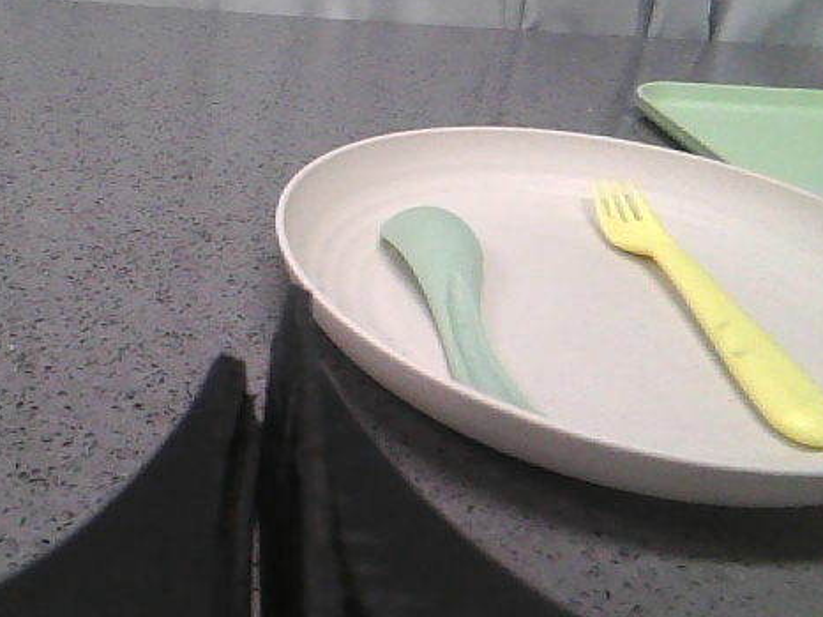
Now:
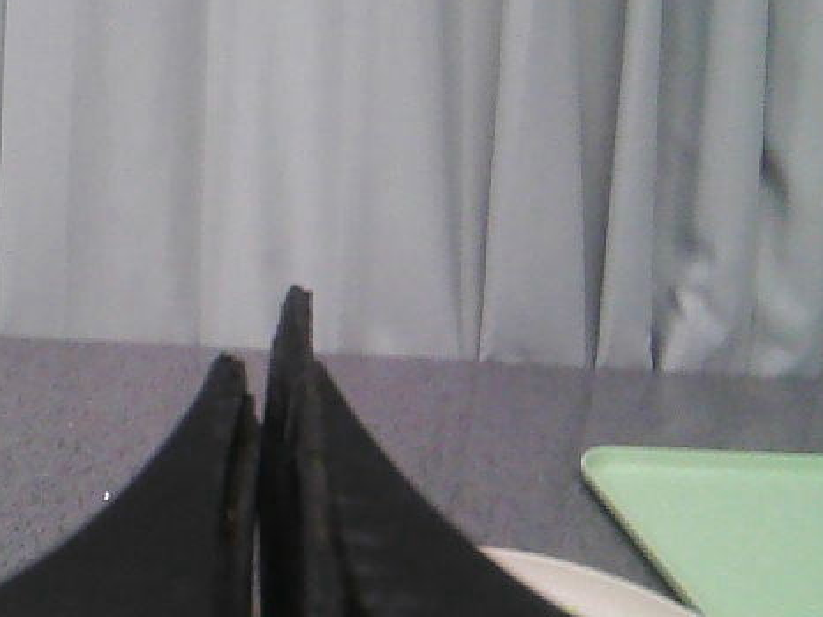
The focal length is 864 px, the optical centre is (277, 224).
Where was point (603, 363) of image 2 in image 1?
[656, 32]
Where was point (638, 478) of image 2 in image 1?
[695, 111]
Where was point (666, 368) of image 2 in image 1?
[724, 38]
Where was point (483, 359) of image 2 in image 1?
[526, 27]
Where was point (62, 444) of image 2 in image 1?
[75, 73]
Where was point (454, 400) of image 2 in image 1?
[495, 56]
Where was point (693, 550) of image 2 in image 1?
[756, 160]
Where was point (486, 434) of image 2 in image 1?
[530, 79]
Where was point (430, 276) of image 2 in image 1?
out of view
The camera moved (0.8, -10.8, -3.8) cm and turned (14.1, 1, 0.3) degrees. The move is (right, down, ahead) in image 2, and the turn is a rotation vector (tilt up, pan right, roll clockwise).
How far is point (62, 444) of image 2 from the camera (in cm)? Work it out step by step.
In image 1: (75, 73)
Lens distortion: small
Corrected for the turn = (75, 73) rotated by (-14.1, -1, -0.3) degrees = (61, 288)
Parallax in y = 288 − 444 = -156 px
Pixels from centre = 288 − 224 = 64 px
Depth = (focal length × move down − pixels from centre × move ahead) / parallax = (864 × (-10.8) − 64 × (-3.8)) / (-156) = (-9331.2 − (-243.2)) / (-156) = -9088 / (-156) = 58.3 cm
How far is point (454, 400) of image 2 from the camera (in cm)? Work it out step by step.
In image 1: (495, 56)
Lens distortion: small
Corrected for the turn = (495, 56) rotated by (-14.1, -1, -0.3) degrees = (475, 270)
Parallax in y = 270 − 400 = -130 px
Pixels from centre = 270 − 224 = 46 px
Depth = (focal length × move down − pixels from centre × move ahead) / parallax = (864 × (-10.8) − 46 × (-3.8)) / (-130) = (-9331.2 − (-174.8)) / (-130) = -9156.4 / (-130) = 70.4 cm
